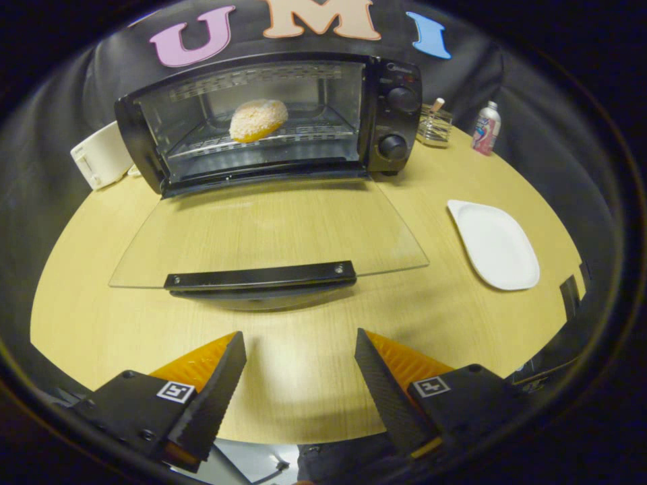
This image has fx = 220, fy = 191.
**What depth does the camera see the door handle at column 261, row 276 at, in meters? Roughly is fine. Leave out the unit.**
0.14

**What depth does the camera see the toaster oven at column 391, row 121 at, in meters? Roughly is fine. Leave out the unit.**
0.20

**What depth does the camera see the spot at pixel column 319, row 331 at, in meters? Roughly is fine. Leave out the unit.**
0.15

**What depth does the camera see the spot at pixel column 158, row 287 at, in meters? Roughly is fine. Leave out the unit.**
0.17

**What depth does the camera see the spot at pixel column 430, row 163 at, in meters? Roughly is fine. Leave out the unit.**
0.36

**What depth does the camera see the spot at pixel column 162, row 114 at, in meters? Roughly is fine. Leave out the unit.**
0.17

